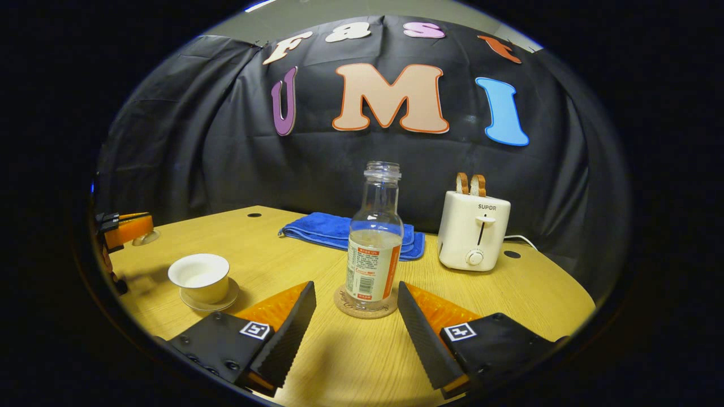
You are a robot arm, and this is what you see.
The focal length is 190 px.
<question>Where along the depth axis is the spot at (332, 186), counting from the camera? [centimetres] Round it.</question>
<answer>Roughly 61 cm</answer>
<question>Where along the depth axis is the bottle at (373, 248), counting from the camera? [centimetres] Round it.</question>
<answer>Roughly 17 cm</answer>
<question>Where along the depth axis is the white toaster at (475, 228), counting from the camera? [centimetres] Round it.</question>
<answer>Roughly 28 cm</answer>
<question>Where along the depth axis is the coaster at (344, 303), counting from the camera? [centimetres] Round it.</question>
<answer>Roughly 20 cm</answer>
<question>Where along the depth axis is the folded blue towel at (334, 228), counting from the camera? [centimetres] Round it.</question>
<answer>Roughly 48 cm</answer>
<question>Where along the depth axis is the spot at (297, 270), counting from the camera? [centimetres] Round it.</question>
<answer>Roughly 29 cm</answer>
